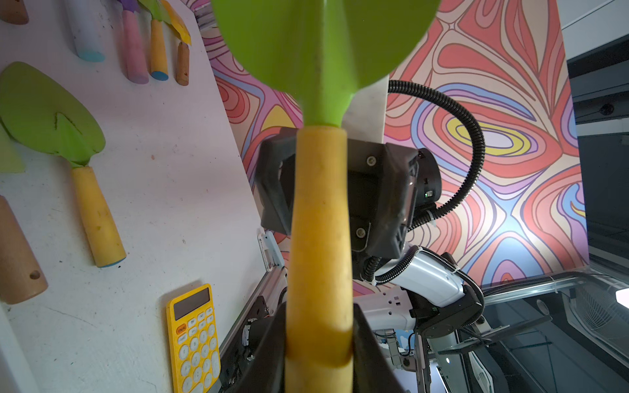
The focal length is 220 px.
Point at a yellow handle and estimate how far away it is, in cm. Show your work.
Location: (319, 311)
Opposite edges: (290, 259), (350, 259)
Size in the image = 350 - 290 = 60 px
True size: about 2.0 cm
Distance from the camera = focal length * true size / size in the image = 220 * 2.0 / 60 = 7.3 cm
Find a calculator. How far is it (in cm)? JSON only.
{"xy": [195, 359], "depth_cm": 30.7}
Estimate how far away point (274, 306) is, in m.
0.592
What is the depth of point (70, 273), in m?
0.215
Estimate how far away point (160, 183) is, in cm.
34.4
